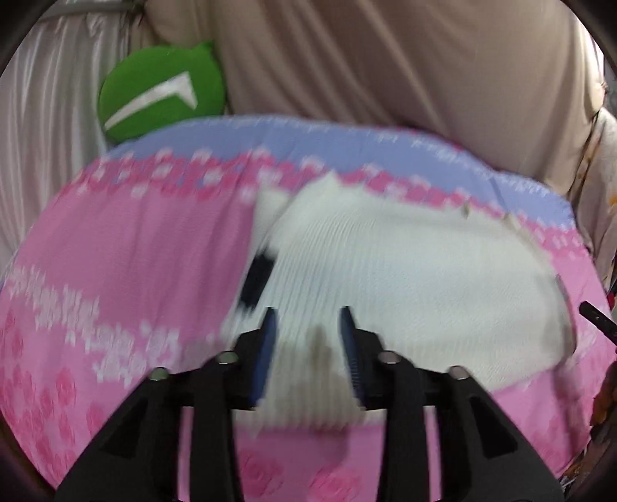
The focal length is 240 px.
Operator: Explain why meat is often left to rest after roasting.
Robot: Resting lets the juices settle back through the meat, so less is lost when it is carved.
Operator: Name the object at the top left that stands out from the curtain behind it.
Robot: A green rounded cushion-like object
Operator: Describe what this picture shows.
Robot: A black two-fingered gripper is held over a pale, partly folded piece of fabric lying on a colourful cover, with a green round object and beige fabric behind.
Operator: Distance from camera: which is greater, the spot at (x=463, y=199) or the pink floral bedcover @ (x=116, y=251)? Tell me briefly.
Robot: Probably the spot at (x=463, y=199).
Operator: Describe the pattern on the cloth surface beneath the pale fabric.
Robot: It has white and darker pink flowers on a pink background, with a blue section towards the back.
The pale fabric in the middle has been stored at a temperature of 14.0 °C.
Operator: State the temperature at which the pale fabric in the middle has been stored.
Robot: The pale fabric has been stored at 14.0 °C.
